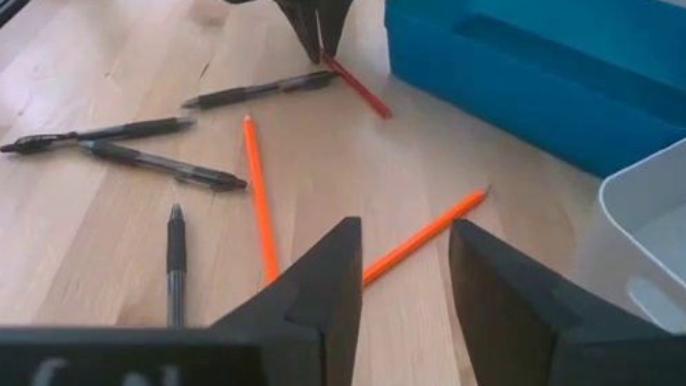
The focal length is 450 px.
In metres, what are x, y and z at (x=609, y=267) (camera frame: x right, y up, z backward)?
(0.133, -0.037, -0.217)

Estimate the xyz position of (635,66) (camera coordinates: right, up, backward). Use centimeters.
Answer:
(28.7, 12.4, -41.6)

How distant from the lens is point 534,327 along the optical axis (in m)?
0.065

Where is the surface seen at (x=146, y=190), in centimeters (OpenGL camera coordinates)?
(-14.0, 0.2, -32.3)

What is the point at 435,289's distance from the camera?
27.0 centimetres

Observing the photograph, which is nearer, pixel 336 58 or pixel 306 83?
pixel 306 83

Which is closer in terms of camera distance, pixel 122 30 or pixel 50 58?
pixel 50 58

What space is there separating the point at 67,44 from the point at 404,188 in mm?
379

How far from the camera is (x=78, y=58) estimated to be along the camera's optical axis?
43.8cm

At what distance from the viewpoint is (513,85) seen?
1.081ft

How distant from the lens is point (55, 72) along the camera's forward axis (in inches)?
16.58

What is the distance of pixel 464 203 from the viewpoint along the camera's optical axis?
30.9 cm

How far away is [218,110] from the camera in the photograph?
1.262 feet

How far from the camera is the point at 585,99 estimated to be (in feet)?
0.969

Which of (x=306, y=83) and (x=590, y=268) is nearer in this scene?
(x=590, y=268)

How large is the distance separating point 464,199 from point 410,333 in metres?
0.106

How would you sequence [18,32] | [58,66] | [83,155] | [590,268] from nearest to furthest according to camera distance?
[590,268] < [83,155] < [58,66] < [18,32]

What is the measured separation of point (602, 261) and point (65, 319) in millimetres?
292

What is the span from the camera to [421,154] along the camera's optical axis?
0.349 metres

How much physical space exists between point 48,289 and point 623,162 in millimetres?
383

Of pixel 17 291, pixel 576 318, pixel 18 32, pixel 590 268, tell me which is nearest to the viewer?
pixel 576 318

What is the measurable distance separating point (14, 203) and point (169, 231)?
0.118 m

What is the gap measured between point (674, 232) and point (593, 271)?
11.3cm
